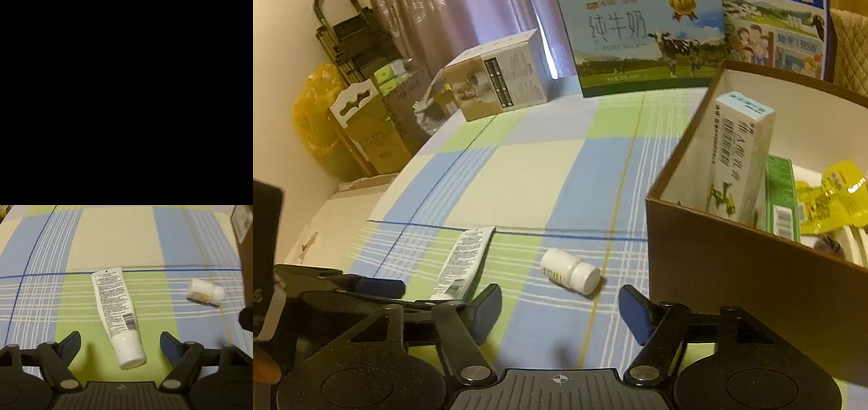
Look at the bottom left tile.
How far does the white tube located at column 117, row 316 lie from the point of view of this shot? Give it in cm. Looks like 19.4 cm.
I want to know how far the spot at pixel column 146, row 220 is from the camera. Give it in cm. It's about 29.9 cm away.
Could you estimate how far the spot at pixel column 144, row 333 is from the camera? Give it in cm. Roughly 20.4 cm from the viewpoint.
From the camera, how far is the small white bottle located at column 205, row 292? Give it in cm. Approximately 20.5 cm.
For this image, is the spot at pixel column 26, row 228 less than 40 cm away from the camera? yes
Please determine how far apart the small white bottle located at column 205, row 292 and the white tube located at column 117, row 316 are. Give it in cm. That's roughly 11.4 cm.
